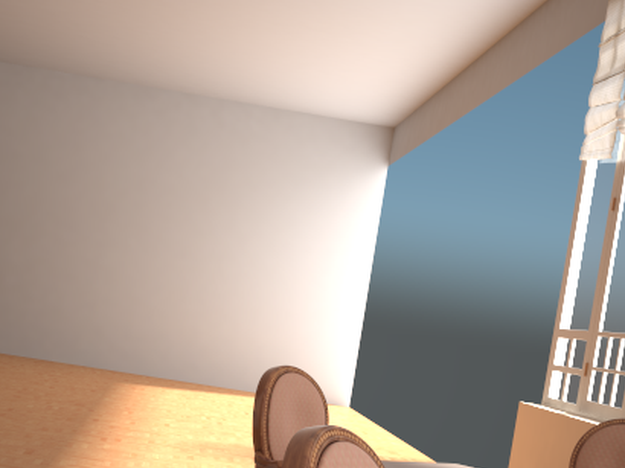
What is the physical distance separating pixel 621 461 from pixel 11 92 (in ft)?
49.7

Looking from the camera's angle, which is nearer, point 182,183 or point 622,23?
point 622,23

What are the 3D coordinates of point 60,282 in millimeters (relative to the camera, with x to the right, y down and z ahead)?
(-3532, 680, 18815)

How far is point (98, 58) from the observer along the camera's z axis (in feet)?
57.2

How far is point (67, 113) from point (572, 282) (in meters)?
11.5

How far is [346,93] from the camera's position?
17.2 metres

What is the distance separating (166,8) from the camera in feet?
45.4

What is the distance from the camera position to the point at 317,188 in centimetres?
1922

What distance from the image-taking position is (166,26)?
14752mm

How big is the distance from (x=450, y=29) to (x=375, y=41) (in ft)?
3.95

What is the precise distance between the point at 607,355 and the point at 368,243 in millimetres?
11481

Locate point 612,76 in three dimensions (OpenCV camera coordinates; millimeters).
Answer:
(1844, -958, 8563)

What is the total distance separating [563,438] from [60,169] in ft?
40.4

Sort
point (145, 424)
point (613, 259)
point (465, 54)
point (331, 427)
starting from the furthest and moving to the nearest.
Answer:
point (465, 54)
point (145, 424)
point (613, 259)
point (331, 427)

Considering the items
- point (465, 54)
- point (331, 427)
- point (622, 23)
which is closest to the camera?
point (331, 427)

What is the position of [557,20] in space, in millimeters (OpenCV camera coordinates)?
(1910, -1657, 10890)

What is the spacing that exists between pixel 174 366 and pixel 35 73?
4.50m

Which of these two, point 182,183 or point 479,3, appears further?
point 182,183

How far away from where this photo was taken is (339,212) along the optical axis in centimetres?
1924

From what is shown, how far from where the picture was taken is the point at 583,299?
27.9 ft

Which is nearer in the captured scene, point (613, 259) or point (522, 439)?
point (613, 259)

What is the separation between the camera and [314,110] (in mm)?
18925

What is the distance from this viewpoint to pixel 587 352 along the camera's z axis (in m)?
8.18
